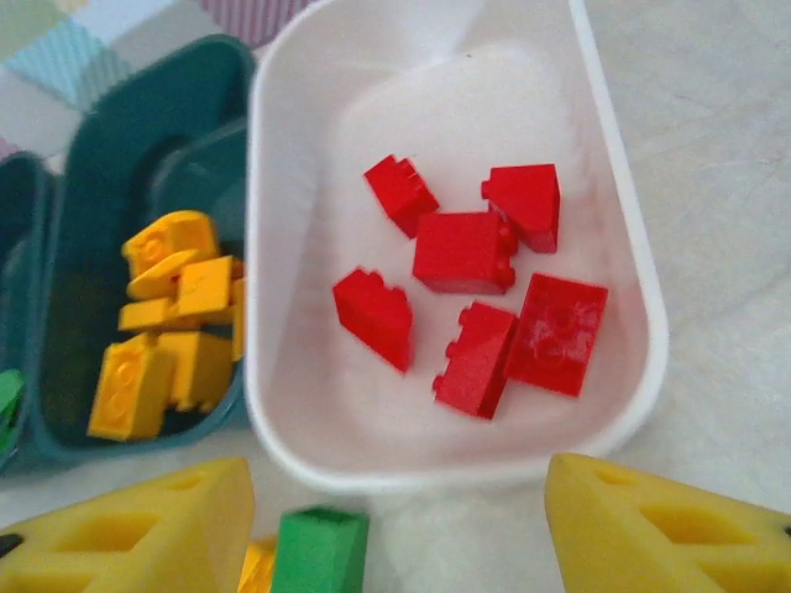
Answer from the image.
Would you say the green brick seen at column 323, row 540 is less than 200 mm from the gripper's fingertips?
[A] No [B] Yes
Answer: B
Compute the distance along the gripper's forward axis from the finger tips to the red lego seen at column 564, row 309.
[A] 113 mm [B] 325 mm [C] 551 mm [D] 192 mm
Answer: A
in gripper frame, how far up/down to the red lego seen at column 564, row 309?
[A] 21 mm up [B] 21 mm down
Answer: B
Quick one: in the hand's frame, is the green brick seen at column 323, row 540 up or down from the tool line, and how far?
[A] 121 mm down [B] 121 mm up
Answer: A
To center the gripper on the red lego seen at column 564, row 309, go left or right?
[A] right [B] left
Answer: A
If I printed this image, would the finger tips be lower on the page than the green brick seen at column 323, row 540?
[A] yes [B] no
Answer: B
